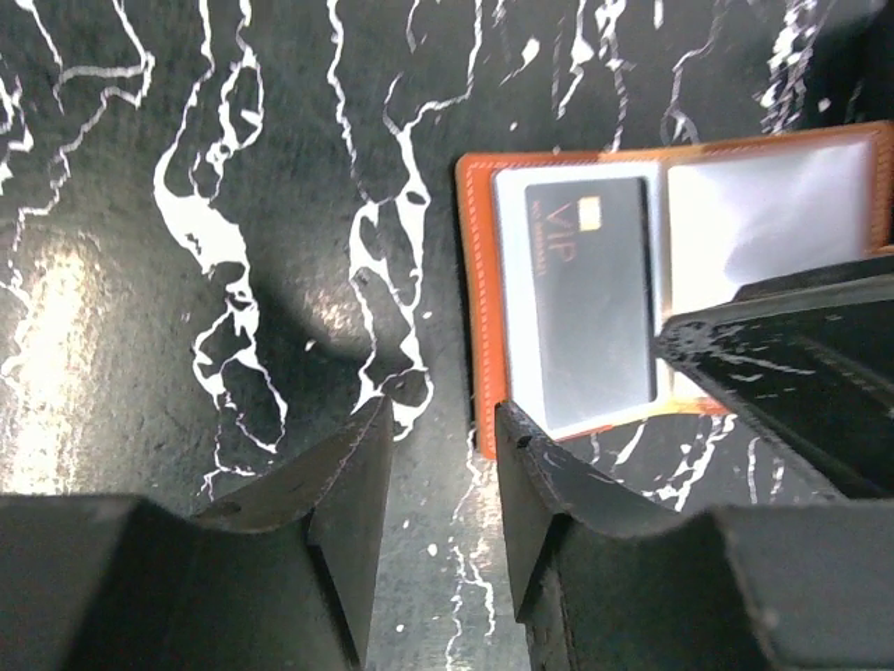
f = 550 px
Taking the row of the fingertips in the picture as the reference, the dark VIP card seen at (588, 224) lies above it.
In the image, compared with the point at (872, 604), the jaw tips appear higher.
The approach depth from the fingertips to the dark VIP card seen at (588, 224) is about 7.2 cm.
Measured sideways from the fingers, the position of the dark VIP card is 5.0 cm to the right.
